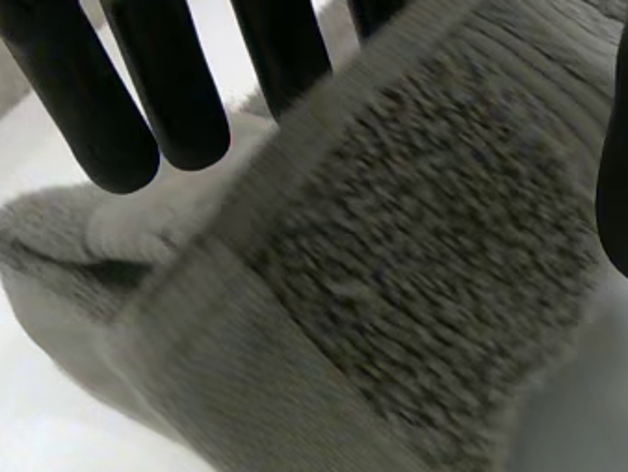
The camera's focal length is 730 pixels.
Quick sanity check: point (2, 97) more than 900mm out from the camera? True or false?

False

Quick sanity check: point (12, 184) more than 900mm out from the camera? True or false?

False

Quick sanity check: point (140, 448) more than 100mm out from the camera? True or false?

True

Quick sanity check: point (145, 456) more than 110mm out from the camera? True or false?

True

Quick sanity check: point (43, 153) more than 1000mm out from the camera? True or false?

False

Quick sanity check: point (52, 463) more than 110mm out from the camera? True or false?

True

